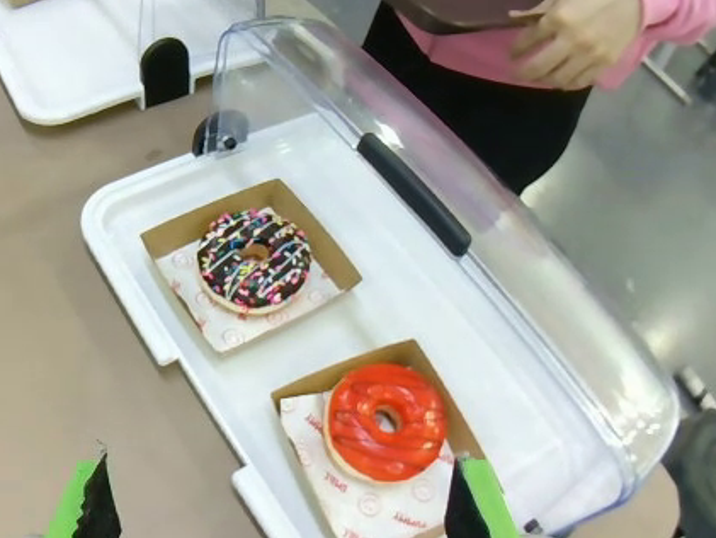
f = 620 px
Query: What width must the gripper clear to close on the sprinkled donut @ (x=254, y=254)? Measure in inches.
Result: Close to 3.6 inches.
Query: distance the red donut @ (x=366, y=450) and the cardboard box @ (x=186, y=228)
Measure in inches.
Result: Roughly 9.4 inches.
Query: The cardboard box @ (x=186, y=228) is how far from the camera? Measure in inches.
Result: Approximately 20.5 inches.
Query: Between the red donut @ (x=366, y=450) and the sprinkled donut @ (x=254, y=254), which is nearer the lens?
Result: The red donut, I think.
